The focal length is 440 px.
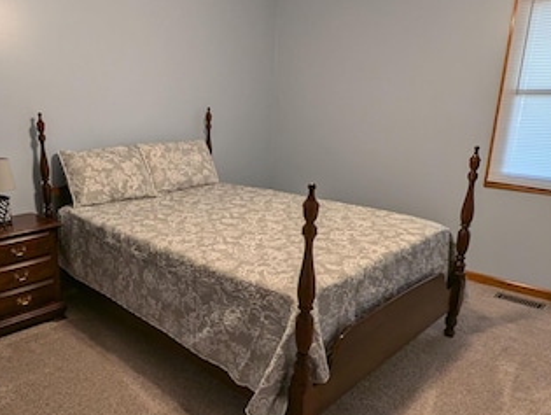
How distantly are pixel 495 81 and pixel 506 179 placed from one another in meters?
0.71

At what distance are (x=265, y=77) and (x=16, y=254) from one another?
9.94 ft

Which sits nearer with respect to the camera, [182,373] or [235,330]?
[235,330]

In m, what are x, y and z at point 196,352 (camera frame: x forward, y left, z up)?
(2.02, 0.38, -0.68)

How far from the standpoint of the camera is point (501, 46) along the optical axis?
3.53 metres

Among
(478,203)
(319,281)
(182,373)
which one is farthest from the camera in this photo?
(478,203)

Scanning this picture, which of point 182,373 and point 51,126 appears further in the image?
point 51,126

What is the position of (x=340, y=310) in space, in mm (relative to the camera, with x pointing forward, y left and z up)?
(1930, -240, -433)

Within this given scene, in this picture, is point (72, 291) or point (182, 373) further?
point (72, 291)

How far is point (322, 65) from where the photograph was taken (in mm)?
4313

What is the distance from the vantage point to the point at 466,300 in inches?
138

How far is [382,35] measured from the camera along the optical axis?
3953 millimetres

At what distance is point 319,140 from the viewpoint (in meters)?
4.46

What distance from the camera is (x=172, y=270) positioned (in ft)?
6.88

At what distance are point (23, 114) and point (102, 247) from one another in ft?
3.73

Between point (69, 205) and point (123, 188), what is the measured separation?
0.41 metres

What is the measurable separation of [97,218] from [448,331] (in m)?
2.25

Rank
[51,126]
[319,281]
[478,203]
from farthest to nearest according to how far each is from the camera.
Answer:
[478,203] → [51,126] → [319,281]

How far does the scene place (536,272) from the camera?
363 cm

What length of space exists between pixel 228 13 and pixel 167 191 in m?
1.81

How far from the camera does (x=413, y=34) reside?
12.5 ft

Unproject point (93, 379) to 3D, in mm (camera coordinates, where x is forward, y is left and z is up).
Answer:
(2136, 955, -894)

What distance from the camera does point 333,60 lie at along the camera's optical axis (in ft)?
13.9
